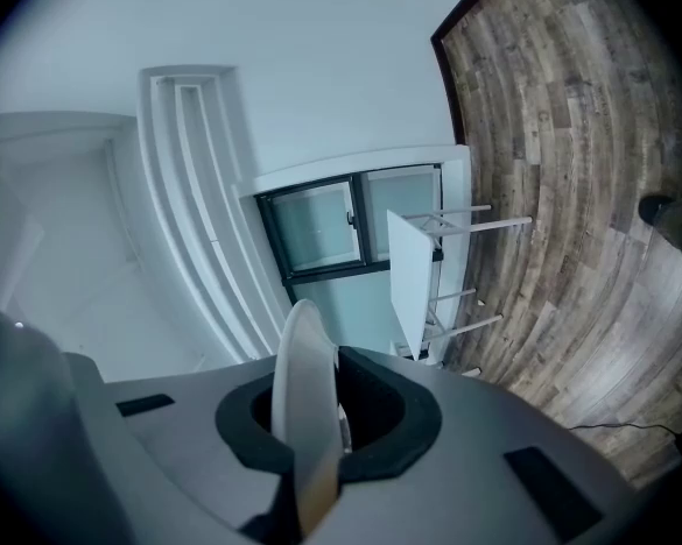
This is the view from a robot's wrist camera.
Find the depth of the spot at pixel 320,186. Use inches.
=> 55.5 inches
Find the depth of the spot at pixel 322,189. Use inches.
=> 55.9 inches
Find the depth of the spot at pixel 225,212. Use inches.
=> 46.6 inches
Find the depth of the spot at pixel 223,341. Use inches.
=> 43.6 inches
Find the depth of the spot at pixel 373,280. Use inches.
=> 72.8 inches
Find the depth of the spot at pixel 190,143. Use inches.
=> 32.1 inches
